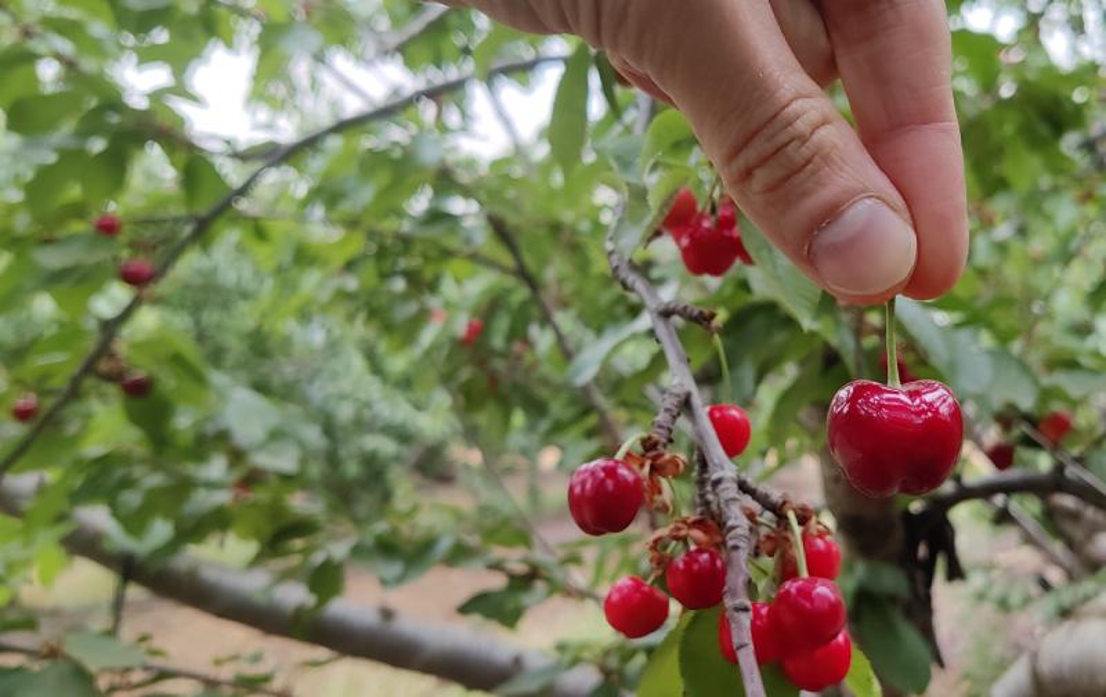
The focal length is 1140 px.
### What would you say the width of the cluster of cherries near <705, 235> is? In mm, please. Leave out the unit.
27

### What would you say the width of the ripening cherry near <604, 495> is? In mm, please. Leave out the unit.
16

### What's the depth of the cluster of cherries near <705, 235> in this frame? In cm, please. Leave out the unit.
30.8

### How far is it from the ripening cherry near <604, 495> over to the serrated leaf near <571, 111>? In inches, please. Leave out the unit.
6.1

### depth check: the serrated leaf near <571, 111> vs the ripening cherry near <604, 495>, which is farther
serrated leaf

